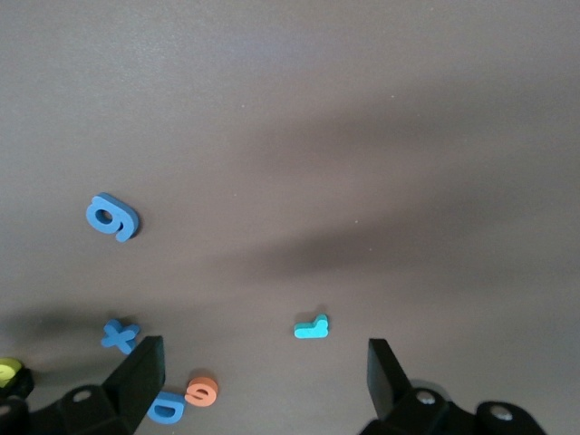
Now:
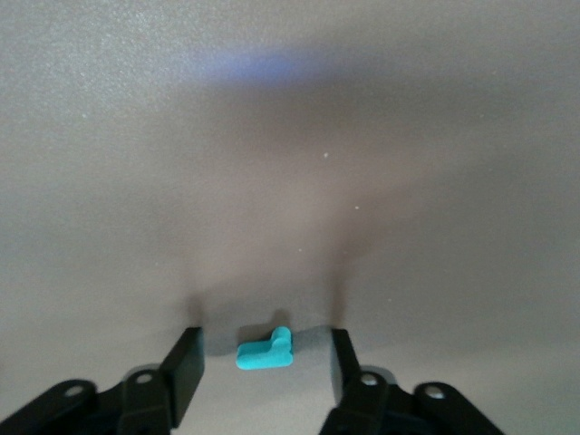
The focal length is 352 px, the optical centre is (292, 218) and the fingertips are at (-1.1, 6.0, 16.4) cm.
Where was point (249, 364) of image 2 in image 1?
[301, 335]
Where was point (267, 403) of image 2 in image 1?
[309, 361]
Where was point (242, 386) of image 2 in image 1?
[295, 348]
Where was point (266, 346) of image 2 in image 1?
[312, 324]
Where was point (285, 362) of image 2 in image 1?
[323, 335]
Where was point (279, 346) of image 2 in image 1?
[320, 325]
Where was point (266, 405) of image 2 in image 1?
[308, 362]
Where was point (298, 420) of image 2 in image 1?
[327, 373]
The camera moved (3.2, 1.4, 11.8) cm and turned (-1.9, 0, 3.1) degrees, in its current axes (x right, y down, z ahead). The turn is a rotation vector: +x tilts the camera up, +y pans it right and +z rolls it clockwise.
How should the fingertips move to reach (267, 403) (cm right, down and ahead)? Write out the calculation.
In image 1: (309, 361)
Lens distortion: small
Corrected for the turn = (309, 361) rotated by (1.9, 0, -3.1) degrees = (316, 346)
Shift in y = 346 - 403 = -57 px
Pixels from centre = 346 - 218 = 128 px
Depth = (focal length × move down - pixels from centre × move ahead) / shift = (352 × 1.4 - 128 × 11.8) / (-57) = (492.8 - 1510.4) / (-57) = -1017.6 / (-57) = 17.9 cm
Right of the camera = (x - centre x) × depth / focal length = (267 - 292) × 17.9 / 352 = -1.3 cm
Down from the camera = (y - centre y) × depth / focal length = (403 - 218) × 17.9 / 352 = 9.4 cm
From the fingertips = (right, down, depth) - fingertips = (-1.3, 9.4, 17.9) - (-1.1, 6.0, 16.4) = (-0.2, 3.4, 1.5) cm
Between the fingers? no
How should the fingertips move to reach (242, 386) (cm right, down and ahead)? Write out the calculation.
In image 1: (295, 348)
Lens distortion: small
Corrected for the turn = (295, 348) rotated by (1.9, 0, -3.1) degrees = (302, 335)
Shift in x = 302 - 242 = 60 px
Pixels from centre = 302 - 292 = 10 px
Depth = (focal length × move right - pixels from centre × move ahead) / shift = (352 × 3.2 - 10 × 11.8) / 60 = (1126.4 - 118) / 60 = 1008.4 / 60 = 16.8 cm
Right of the camera = (x - centre x) × depth / focal length = (242 - 292) × 16.8 / 352 = -2.4 cm
Down from the camera = (y - centre y) × depth / focal length = (386 - 218) × 16.8 / 352 = 8.0 cm
From the fingertips = (right, down, depth) - fingertips = (-2.4, 8.0, 16.8) - (-1.1, 6.0, 16.4) = (-1.3, 2.0, 0.4) cm
Between the fingers? no
